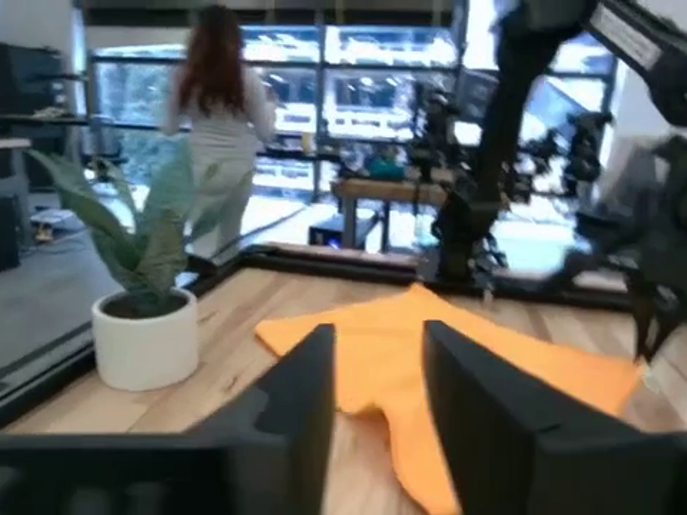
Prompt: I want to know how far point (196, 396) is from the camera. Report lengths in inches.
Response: 17.2 inches

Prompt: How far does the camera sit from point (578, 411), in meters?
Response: 0.064 meters

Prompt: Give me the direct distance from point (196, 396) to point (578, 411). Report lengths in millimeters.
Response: 426 millimeters

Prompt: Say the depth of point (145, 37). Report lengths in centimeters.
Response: 416.8 centimeters

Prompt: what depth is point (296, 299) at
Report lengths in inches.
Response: 27.3 inches

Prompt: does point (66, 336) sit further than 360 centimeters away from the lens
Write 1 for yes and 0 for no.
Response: 0

